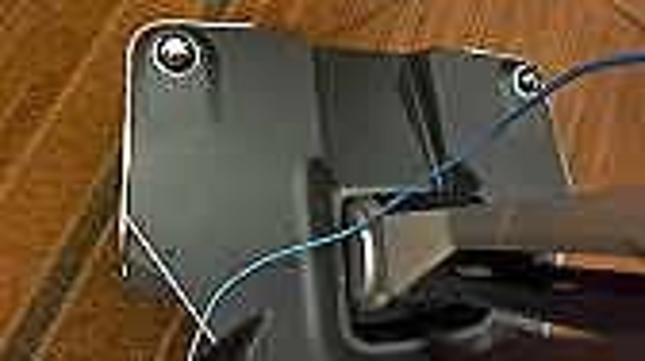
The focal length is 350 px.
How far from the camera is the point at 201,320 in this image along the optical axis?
35.7 cm

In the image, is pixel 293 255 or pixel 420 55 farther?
pixel 420 55

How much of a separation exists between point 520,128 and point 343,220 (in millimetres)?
359

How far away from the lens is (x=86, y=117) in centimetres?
64.9

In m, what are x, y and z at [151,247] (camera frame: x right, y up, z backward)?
(-0.181, -0.071, -0.370)

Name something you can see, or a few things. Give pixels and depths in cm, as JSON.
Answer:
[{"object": "wooden floor", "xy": [59, 193], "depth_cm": 61.6}]

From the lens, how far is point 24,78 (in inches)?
23.58

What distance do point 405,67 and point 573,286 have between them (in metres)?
0.419

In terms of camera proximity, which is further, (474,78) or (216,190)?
(474,78)

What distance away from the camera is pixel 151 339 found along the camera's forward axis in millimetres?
630

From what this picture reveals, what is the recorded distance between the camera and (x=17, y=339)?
570 millimetres

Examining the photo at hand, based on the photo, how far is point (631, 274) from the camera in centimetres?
18.9

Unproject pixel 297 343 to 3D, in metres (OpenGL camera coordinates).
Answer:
(-0.026, -0.174, -0.372)

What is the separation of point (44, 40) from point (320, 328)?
26.17 inches

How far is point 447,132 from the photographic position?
0.520 metres

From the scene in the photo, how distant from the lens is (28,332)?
0.585 metres

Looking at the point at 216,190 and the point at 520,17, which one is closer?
the point at 216,190

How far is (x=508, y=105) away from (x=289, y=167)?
387 millimetres
